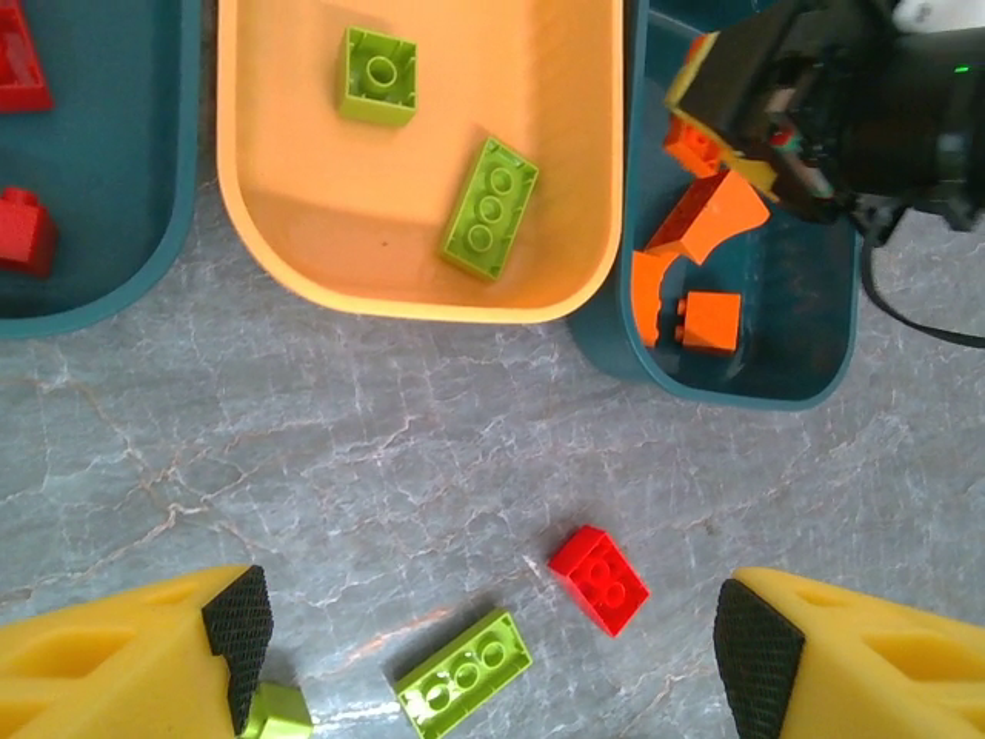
Q1. Should a gripper that must stay clear of the red lego at (604, 584) avoid moving right from the square green brick at (377, 65), as seen by the camera?
A1. Yes

Q2. If the red lego at (604, 584) is towed to the right on screen, is it being pulled toward the square green brick at (377, 65)?
A2. No

Q3. If y coordinates were measured upward from the bottom edge of the photo, which of the square green brick at (377, 65) or the red lego at (604, 584) would have the larger y?
A3. The square green brick

